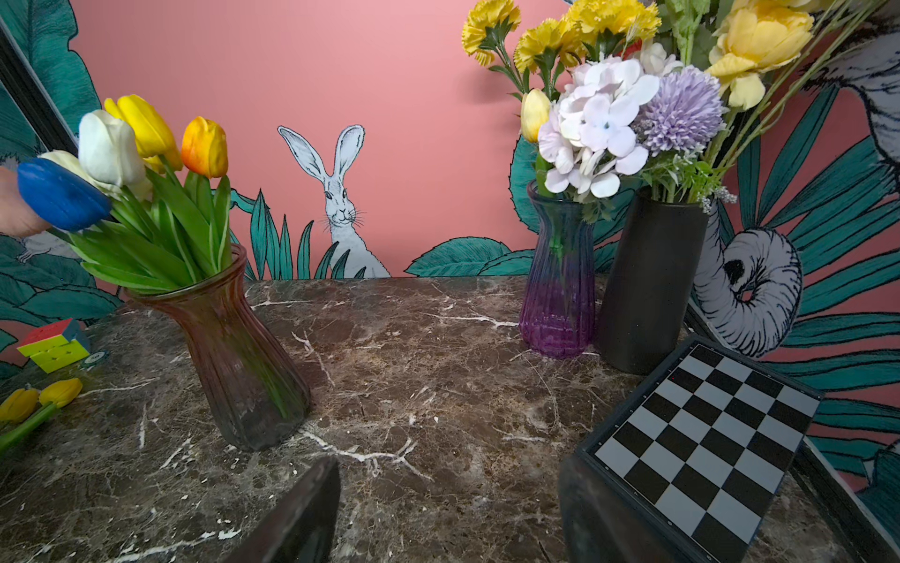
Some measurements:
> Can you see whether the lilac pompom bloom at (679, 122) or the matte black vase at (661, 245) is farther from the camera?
The matte black vase
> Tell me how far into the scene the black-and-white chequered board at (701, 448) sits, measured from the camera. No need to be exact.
12 inches
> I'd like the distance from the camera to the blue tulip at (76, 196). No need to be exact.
8 inches
